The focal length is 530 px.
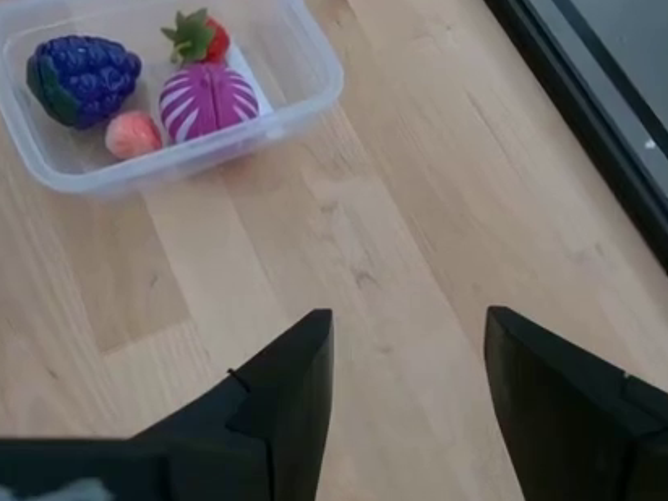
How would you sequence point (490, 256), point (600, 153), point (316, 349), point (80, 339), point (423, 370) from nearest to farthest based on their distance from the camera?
1. point (316, 349)
2. point (80, 339)
3. point (423, 370)
4. point (490, 256)
5. point (600, 153)

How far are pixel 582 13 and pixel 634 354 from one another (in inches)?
68.20

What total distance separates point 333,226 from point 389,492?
0.499 ft

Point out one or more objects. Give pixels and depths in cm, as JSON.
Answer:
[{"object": "small pink berry", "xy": [132, 135], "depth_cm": 29.2}, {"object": "strawberry", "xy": [196, 34], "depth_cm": 32.1}, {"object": "dark blue-purple fruit", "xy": [83, 78], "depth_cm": 28.1}, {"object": "magenta fruit", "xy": [209, 104], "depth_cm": 29.2}]

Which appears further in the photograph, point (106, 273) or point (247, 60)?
point (247, 60)

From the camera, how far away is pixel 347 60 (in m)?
0.371

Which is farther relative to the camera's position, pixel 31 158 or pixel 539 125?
pixel 539 125

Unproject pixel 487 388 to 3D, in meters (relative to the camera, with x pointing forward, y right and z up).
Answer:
(0.303, 0.089, -0.080)

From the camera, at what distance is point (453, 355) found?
307 mm

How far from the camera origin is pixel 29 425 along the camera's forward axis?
0.259 m

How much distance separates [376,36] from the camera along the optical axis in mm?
383

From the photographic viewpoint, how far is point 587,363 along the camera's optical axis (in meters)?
0.075

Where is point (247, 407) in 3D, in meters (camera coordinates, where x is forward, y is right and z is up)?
(0.065, -0.011, -0.019)

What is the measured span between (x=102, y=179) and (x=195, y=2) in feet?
0.458

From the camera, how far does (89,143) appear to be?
311mm

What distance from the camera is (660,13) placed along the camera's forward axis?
1766 mm

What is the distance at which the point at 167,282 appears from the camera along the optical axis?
0.966 feet

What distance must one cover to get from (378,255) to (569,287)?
129mm
